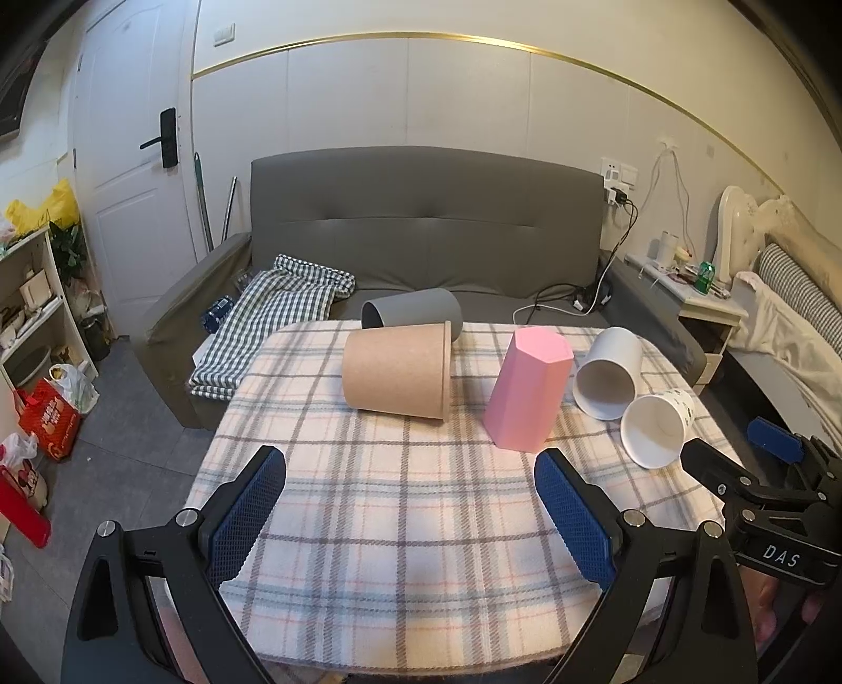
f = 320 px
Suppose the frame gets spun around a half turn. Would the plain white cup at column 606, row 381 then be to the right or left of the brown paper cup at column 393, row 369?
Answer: Left
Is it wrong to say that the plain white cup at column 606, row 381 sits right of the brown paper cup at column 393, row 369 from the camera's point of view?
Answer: No
